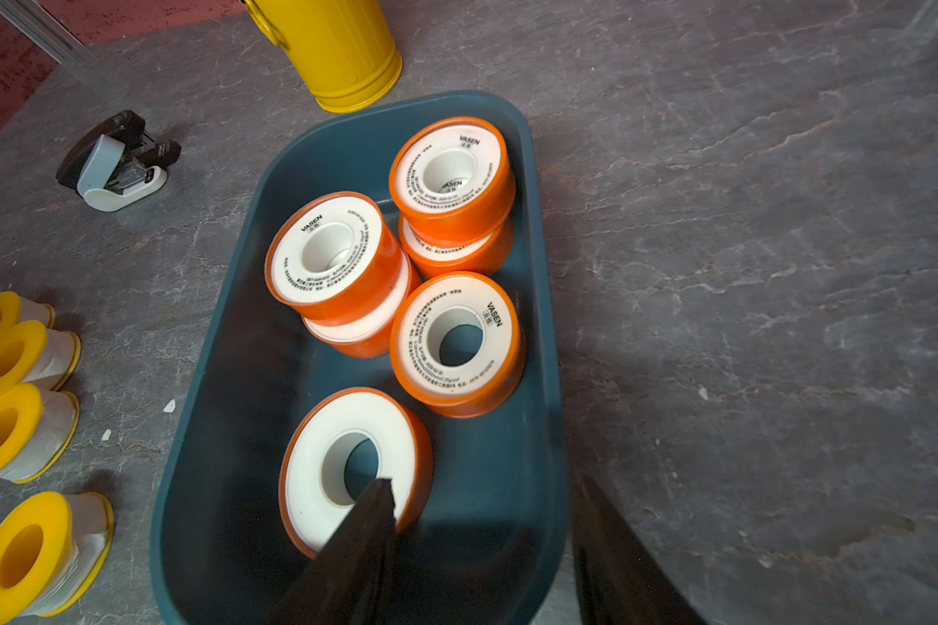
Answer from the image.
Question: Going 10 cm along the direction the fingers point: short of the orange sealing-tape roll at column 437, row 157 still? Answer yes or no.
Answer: yes

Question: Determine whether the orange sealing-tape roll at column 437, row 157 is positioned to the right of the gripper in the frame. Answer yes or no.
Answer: no

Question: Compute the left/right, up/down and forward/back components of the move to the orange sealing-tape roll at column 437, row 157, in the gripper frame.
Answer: 2.5 cm to the left / 5.7 cm up / 16.6 cm forward

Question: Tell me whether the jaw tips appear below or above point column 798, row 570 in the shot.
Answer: above

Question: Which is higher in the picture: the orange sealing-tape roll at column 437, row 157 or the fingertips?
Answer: the orange sealing-tape roll at column 437, row 157

